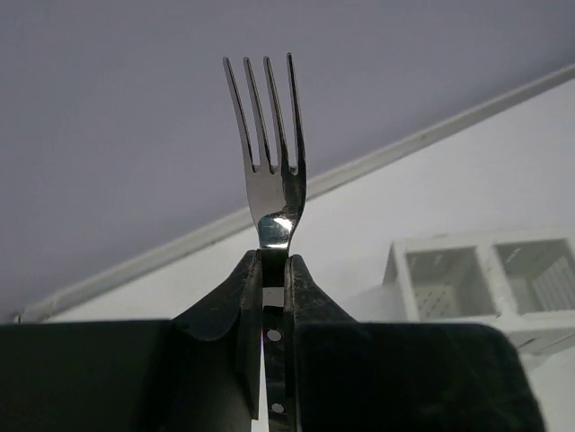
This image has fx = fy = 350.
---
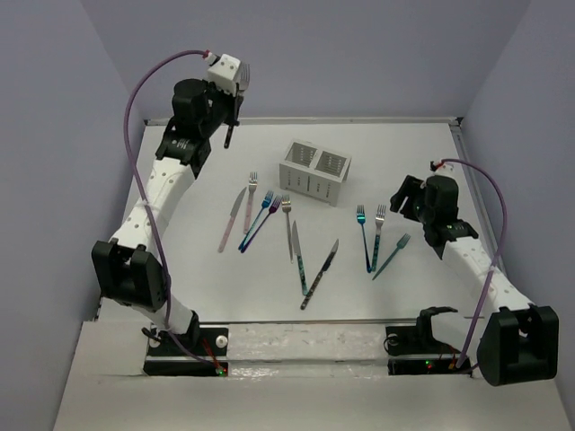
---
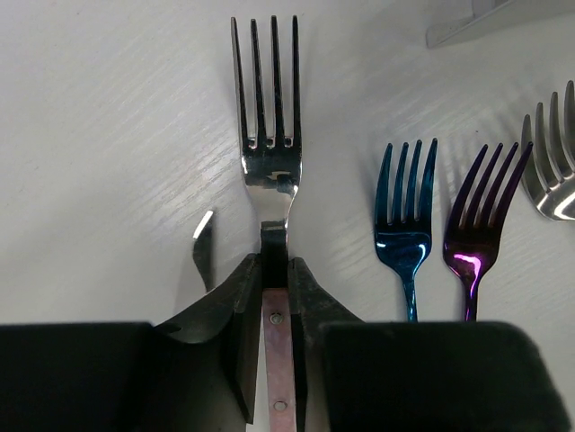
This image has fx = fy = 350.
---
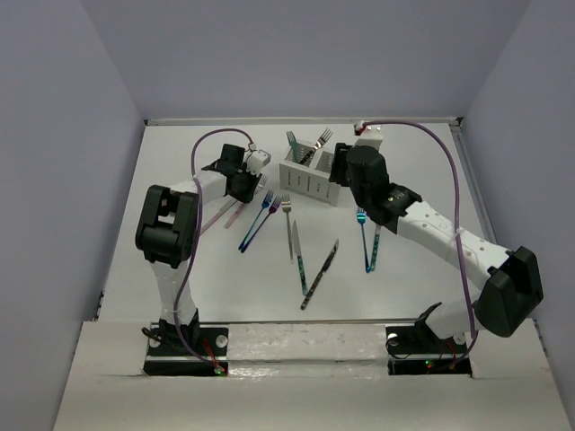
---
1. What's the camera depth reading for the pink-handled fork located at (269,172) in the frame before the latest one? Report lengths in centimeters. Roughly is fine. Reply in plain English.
Its depth is about 14 cm.
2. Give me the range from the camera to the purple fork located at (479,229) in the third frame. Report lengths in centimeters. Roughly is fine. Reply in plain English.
It's 15 cm away.
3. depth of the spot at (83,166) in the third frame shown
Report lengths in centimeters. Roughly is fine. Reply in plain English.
It's about 14 cm away.
